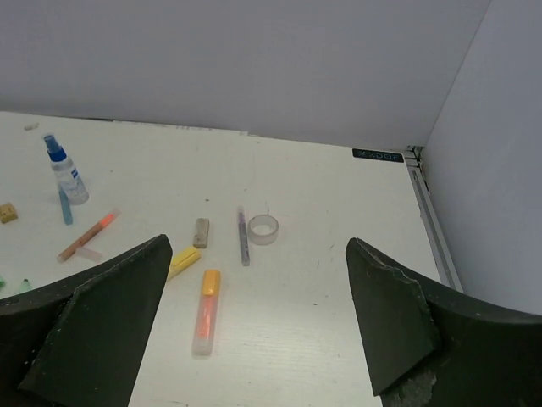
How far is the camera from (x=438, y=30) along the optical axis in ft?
1.944

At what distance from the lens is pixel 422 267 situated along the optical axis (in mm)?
515

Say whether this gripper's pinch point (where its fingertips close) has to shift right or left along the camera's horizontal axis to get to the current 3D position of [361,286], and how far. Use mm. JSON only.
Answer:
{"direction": "right", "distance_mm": 41}

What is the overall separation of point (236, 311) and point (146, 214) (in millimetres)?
239

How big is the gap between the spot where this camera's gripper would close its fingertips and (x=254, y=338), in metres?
0.313

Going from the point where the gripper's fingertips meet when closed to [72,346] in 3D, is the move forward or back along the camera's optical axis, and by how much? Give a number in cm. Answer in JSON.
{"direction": "back", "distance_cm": 7.2}

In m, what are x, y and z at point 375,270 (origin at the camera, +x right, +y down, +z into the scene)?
(0.035, 0.021, 0.112)

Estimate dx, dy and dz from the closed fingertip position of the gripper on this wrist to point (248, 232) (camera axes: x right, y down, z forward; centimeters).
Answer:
(-3.0, 2.3, 39.3)

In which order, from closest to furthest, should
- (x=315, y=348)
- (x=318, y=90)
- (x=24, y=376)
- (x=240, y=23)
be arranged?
(x=24, y=376) → (x=315, y=348) → (x=240, y=23) → (x=318, y=90)

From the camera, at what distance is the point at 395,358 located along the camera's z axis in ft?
0.310

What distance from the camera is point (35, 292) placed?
0.084 metres

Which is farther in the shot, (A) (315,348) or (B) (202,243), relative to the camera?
(B) (202,243)

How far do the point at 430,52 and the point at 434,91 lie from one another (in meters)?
0.082

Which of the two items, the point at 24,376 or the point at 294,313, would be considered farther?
the point at 294,313

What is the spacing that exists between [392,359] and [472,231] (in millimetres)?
522

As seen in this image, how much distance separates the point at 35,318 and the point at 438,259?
22.45 inches

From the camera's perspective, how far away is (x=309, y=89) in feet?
2.284

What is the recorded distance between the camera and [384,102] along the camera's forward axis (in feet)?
2.289

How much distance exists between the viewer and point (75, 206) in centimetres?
57.1

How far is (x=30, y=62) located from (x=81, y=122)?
0.154 meters

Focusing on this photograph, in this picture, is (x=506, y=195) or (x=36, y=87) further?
(x=36, y=87)

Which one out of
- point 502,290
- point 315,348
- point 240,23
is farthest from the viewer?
point 240,23

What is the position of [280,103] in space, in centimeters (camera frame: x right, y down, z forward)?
(2.1, -23.1, 72.5)

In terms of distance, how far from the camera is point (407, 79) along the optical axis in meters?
0.660

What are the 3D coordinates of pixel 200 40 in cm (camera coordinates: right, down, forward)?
(-13.9, -33.0, 64.6)

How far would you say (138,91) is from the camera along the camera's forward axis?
2.421 feet

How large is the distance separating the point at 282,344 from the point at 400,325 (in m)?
0.357
